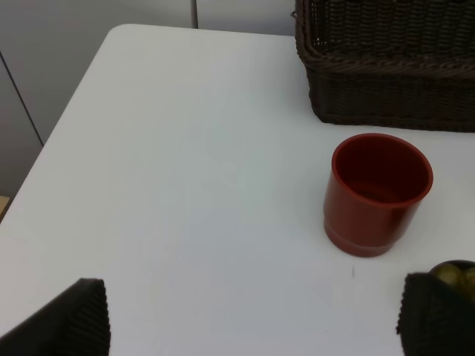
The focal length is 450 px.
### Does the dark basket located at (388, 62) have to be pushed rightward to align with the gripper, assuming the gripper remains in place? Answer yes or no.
no

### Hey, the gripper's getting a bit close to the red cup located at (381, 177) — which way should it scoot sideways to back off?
left

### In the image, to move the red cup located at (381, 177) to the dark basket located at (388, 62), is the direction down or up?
up

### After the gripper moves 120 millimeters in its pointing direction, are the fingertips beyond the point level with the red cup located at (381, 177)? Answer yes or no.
no

